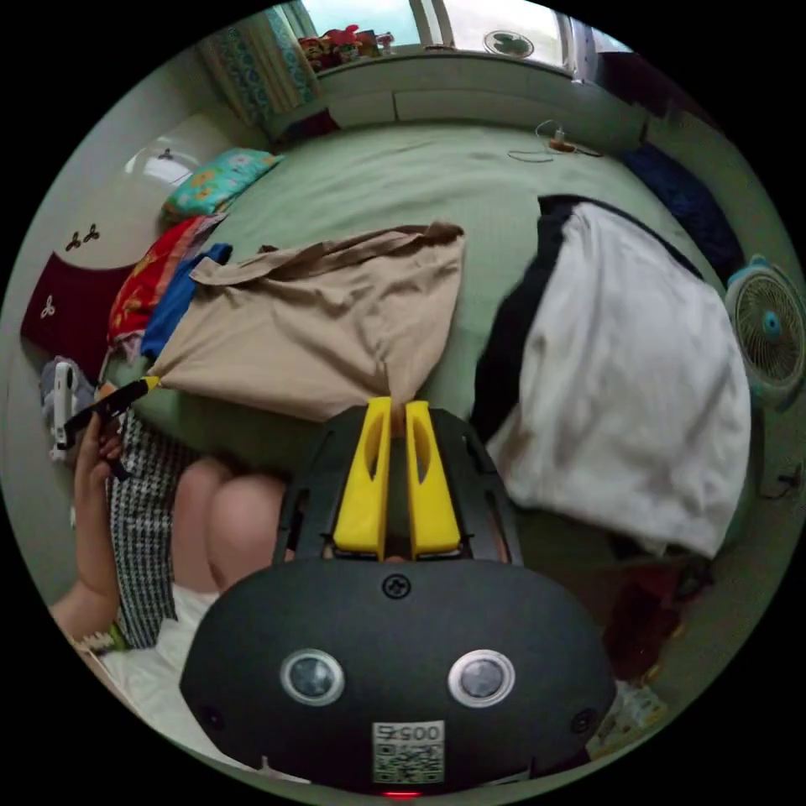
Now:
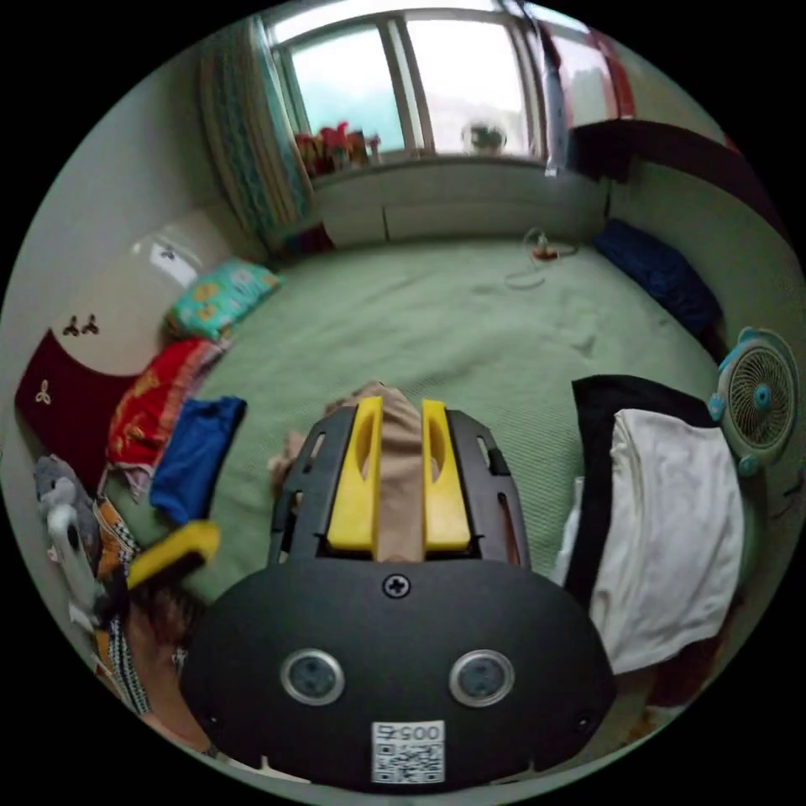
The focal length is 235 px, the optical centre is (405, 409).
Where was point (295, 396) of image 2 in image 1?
[276, 232]
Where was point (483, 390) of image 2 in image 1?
[453, 214]
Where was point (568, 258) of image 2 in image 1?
[587, 156]
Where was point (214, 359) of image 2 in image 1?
[208, 229]
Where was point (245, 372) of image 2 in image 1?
[236, 230]
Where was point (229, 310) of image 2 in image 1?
[226, 188]
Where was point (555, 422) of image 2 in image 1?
[524, 243]
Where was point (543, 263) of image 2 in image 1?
[557, 151]
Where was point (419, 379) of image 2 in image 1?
[392, 205]
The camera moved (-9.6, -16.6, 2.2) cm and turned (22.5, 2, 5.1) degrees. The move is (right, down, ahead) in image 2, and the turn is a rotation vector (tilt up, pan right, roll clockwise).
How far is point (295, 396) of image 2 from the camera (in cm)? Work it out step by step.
In image 1: (276, 232)
Lens distortion: too large to triangulate
Depth by eye ~ 48.7 cm
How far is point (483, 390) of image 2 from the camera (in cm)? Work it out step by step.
In image 1: (453, 214)
Lens distortion: too large to triangulate
Depth by eye ~ 42.0 cm
